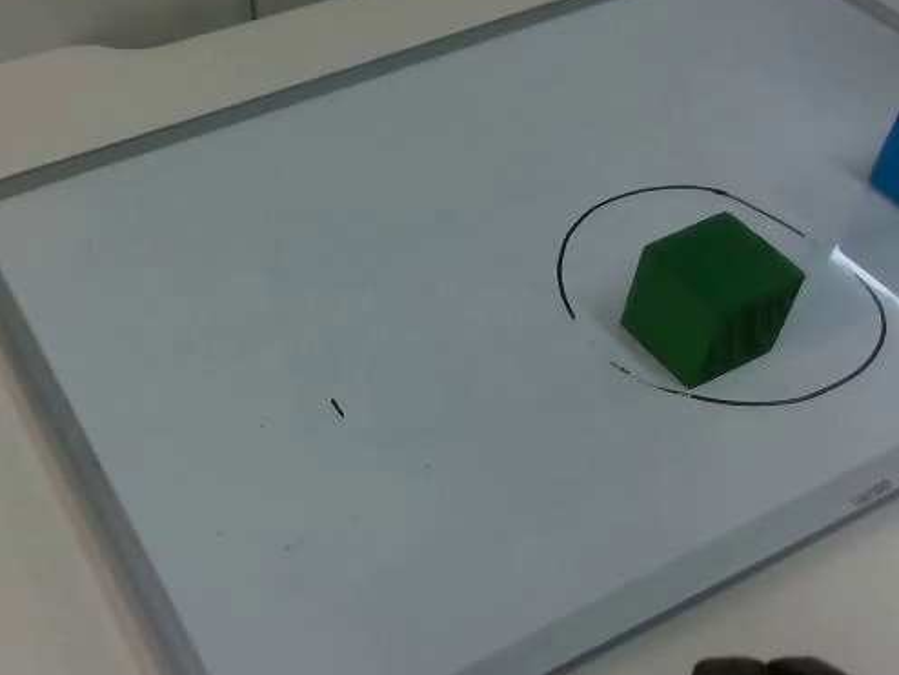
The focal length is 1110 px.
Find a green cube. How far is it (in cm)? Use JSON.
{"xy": [712, 293], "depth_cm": 47.7}
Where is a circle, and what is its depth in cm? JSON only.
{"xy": [838, 335], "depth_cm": 52.8}
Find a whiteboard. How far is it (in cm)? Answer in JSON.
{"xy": [388, 475], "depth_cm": 48.2}
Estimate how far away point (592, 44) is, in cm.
69.7
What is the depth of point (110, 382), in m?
0.523
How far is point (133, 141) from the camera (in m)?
0.644
